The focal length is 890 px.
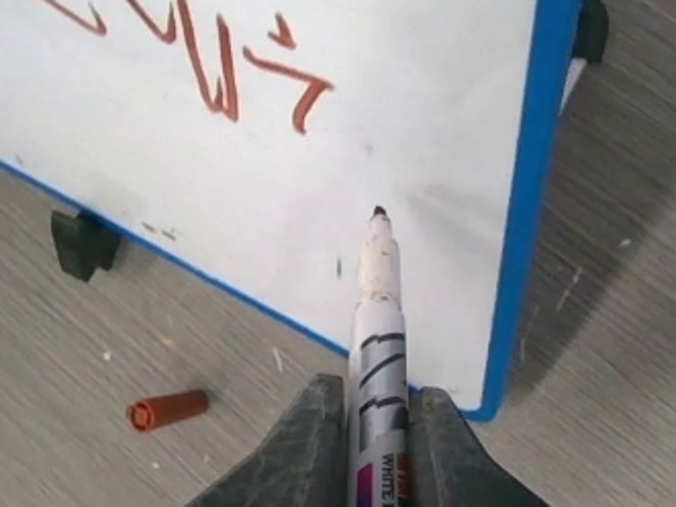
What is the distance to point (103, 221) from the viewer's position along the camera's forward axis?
13.68 inches

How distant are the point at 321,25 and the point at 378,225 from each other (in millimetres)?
41

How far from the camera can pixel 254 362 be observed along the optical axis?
1.138 feet

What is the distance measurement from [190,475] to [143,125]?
0.525 ft

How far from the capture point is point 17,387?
387 mm

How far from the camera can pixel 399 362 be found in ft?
0.494

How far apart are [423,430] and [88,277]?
0.872ft

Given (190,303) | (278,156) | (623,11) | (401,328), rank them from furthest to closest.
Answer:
(190,303)
(623,11)
(278,156)
(401,328)

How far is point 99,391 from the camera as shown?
37.2 centimetres

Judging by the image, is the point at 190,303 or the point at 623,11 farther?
the point at 190,303

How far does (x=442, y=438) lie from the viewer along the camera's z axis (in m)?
0.114

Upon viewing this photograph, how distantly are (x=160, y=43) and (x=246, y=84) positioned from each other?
24mm

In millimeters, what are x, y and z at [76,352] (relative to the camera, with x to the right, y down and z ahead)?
(-109, 42, 377)

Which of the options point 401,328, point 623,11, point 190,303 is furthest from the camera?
point 190,303

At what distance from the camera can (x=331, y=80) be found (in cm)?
18.6

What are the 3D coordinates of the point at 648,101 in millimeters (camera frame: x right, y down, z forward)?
(107, -52, 298)

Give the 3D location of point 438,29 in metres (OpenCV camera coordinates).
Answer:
(0.018, -0.039, 0.154)

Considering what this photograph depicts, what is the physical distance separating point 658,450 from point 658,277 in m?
0.060

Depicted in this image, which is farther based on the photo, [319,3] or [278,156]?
[278,156]

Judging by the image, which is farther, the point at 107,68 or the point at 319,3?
the point at 107,68

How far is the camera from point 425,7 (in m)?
0.152

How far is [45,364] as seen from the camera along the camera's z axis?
0.382 meters

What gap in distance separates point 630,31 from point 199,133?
156 millimetres
